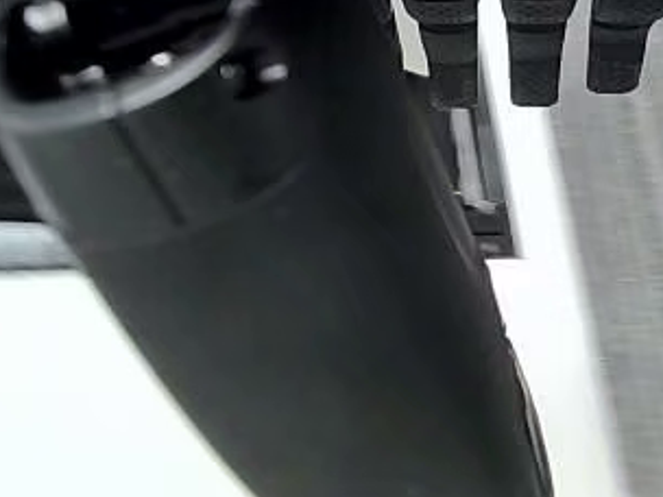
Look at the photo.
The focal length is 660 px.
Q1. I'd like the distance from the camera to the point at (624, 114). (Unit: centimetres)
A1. 59.2 centimetres.

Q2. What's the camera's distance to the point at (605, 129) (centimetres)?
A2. 60.6 centimetres.

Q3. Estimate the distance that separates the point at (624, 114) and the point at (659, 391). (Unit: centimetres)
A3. 26.4 centimetres.

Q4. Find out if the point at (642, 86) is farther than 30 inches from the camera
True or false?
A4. False.

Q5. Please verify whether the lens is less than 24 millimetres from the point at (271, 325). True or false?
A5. False.

